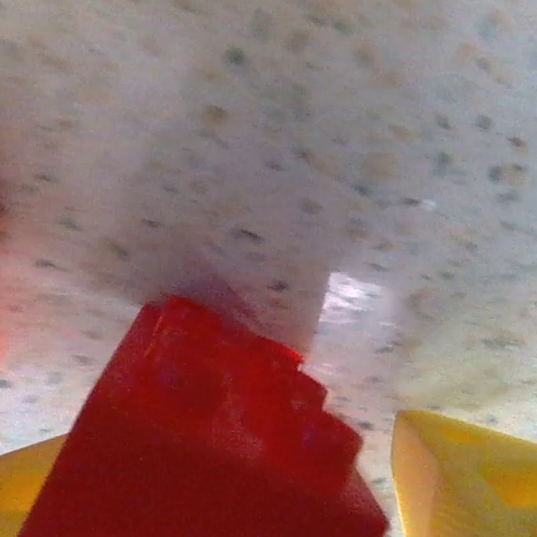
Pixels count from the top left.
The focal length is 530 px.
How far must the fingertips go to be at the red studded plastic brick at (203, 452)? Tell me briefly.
Roughly 1.7 inches.
